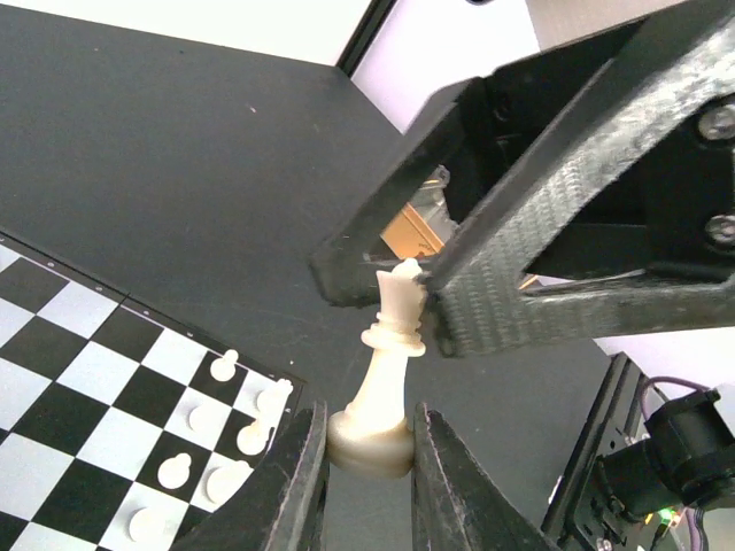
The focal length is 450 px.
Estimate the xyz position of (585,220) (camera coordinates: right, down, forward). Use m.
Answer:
(0.063, -0.017, 0.130)

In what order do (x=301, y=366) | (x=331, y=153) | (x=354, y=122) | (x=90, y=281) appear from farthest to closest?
(x=354, y=122) > (x=331, y=153) > (x=301, y=366) > (x=90, y=281)

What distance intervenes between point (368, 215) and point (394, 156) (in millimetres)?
21

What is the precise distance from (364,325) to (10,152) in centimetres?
31.9

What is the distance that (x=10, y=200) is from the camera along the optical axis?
314 millimetres

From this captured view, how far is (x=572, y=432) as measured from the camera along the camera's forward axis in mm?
517

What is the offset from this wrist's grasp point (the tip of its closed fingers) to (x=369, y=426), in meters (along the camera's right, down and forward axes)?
(-0.001, -0.006, -0.013)

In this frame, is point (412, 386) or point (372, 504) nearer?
point (372, 504)

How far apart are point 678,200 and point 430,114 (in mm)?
69

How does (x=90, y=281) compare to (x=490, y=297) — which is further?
(x=90, y=281)

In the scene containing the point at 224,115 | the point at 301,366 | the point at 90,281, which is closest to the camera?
the point at 90,281

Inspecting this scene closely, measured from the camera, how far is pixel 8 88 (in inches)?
14.91

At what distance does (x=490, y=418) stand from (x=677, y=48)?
0.42 meters

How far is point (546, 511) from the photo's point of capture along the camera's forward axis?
1.363ft

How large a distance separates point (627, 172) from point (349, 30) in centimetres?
85.0

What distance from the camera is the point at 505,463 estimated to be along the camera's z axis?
425 mm

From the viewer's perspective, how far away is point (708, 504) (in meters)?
0.39

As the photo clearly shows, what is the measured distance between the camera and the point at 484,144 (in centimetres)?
13.5

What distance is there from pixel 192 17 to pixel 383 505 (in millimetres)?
649

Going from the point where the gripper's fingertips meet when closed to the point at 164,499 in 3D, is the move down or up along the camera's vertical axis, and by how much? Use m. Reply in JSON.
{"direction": "down", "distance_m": 0.085}

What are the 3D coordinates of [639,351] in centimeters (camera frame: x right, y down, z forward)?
(43.9, 11.9, 72.7)

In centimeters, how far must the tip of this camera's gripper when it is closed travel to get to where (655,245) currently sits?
7.4

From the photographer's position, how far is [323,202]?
20.93 inches

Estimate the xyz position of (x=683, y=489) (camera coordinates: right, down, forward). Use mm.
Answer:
(277, 186, 392)

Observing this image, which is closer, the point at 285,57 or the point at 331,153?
the point at 331,153

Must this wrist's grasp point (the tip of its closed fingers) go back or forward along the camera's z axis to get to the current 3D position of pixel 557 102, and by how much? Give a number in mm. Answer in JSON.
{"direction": "forward", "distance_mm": 25}

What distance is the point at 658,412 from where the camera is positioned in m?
0.43
